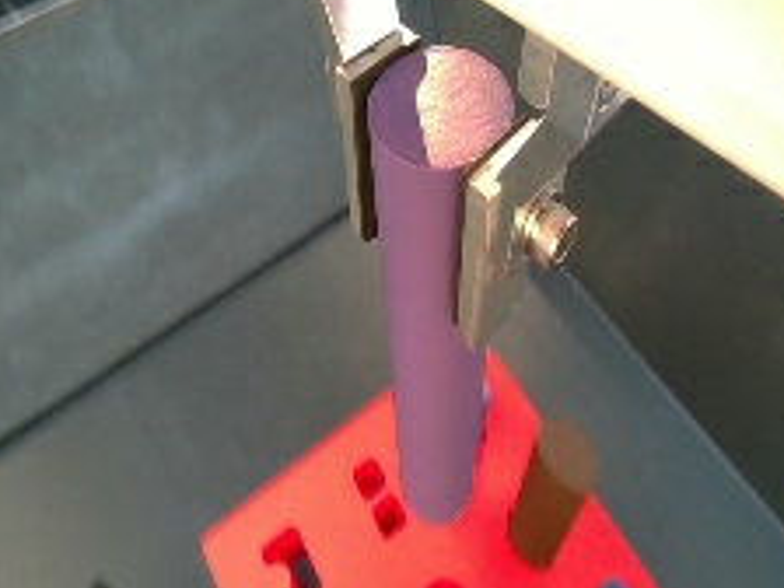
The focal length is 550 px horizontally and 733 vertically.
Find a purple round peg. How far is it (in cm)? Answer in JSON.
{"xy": [435, 110], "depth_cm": 11.6}
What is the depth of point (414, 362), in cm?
15.8
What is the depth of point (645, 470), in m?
0.429
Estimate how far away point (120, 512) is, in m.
0.419
